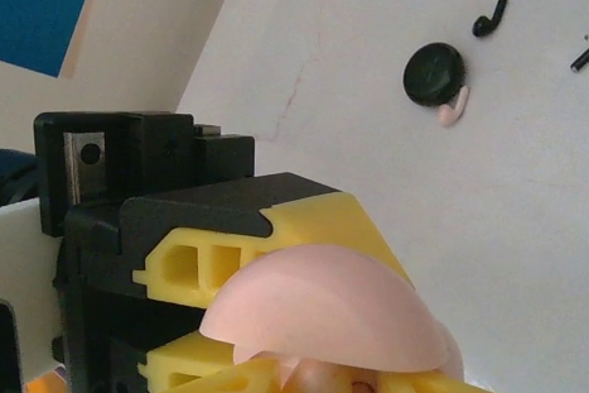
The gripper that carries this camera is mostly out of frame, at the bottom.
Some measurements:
Q: the move, not forward, that aims the claw at the black earbuds at (486, 24)? I need it in centimeters.
A: 11.4 cm to the right / 2.9 cm up
Q: The black disc at (434, 72), left of the hand or right of it?
A: Right
Q: What's the range from the camera to the black disc at (434, 72)? I need it in centimeters.
A: 36.9 cm
Q: Report the distance the black earbuds at (486, 24) lies ahead of the fingertips along the gripper's heading. I need it in centimeters.
A: 31.2 cm
